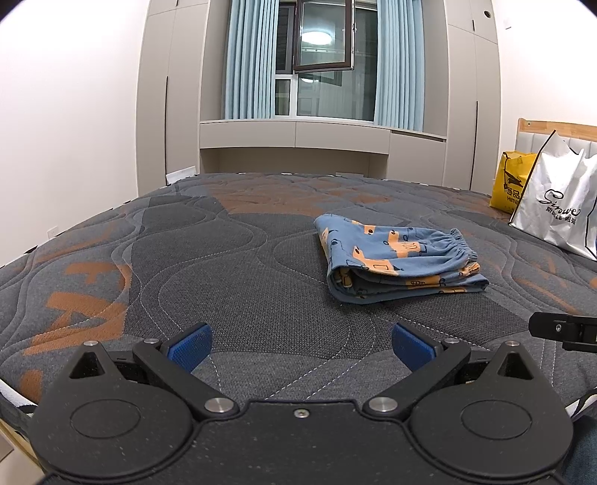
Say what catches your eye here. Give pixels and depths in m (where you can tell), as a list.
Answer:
- pants [399,257]: 0.334 m
- curtained window [321,60]
- grey quilted mattress [231,269]: 0.344 m

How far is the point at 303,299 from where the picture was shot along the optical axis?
0.928ft

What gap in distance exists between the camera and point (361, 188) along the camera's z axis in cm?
106.2

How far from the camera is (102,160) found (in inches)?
54.69

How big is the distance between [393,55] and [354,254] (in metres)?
2.480

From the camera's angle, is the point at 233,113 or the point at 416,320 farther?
the point at 233,113

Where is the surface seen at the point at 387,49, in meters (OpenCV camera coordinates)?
(0.736, -1.830, 1.860)

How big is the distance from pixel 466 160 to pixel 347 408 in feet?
7.627

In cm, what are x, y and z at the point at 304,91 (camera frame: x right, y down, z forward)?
(0.6, -157.6, 231.0)

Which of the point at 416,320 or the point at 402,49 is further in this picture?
the point at 402,49

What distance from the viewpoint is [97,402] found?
5.0cm

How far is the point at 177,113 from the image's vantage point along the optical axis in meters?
1.669

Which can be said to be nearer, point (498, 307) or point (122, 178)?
point (498, 307)

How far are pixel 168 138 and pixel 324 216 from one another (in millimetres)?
1849

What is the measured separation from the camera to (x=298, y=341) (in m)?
0.225

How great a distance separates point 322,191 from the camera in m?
0.943

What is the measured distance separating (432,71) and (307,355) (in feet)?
8.361

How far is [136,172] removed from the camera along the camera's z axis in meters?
1.805
